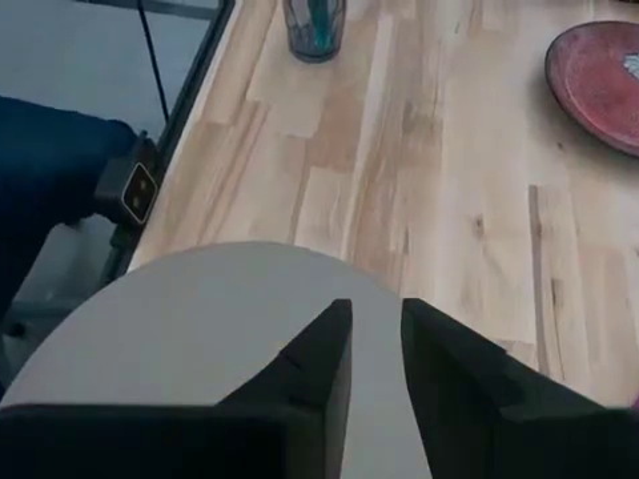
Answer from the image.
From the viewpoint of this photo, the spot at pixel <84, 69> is 1676 mm away.
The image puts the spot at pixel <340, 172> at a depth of 437 mm.
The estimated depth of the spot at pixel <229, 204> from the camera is 418 mm.
